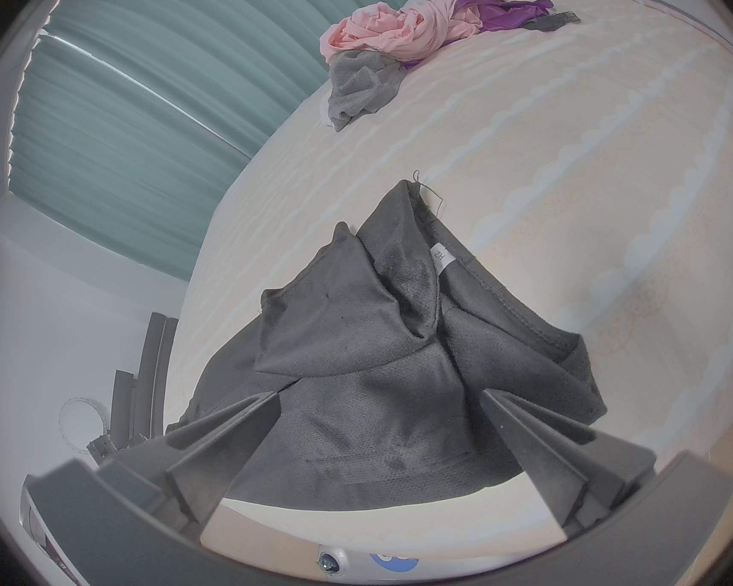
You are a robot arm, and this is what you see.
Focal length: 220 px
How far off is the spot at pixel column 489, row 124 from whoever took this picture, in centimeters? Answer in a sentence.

From where the picture was taken, the spot at pixel column 489, row 124 is about 14.8 cm away.

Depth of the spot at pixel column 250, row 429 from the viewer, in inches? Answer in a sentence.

From where the picture was taken, the spot at pixel column 250, row 429 is about 2.8 in away.

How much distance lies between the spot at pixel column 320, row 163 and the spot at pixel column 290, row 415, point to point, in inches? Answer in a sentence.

The estimated distance from the spot at pixel column 290, row 415 to the spot at pixel column 320, row 163 is 14.0 in.

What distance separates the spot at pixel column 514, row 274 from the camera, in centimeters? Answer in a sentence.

Seen from the camera, the spot at pixel column 514, row 274 lies at a depth of 11.0 cm.

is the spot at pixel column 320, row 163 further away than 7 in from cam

Yep.

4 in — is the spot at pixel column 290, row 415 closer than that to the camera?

Nope.

